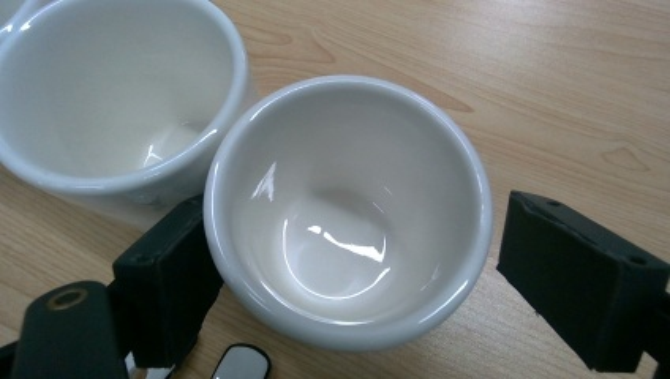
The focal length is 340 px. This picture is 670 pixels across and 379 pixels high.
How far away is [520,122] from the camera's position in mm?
164

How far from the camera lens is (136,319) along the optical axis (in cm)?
6.8

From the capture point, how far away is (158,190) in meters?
0.080

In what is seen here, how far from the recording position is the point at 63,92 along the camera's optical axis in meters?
0.097

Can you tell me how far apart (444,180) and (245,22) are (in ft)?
0.478

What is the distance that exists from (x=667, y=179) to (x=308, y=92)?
176 mm

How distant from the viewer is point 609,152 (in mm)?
160

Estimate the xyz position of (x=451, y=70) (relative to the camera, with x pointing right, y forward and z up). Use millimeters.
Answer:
(60, 174, 61)

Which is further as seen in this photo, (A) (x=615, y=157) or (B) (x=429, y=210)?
(A) (x=615, y=157)

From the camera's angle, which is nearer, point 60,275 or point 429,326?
point 429,326

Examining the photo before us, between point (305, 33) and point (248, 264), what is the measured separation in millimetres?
142

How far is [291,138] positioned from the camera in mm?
91

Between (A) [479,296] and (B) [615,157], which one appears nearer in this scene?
(A) [479,296]

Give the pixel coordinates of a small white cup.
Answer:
(348, 206)

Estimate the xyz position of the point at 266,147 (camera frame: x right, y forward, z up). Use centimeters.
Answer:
(-1.7, 8.6, 1.1)

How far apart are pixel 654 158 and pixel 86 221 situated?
0.837 feet

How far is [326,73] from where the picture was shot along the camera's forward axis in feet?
0.557

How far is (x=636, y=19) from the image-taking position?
19.1 cm
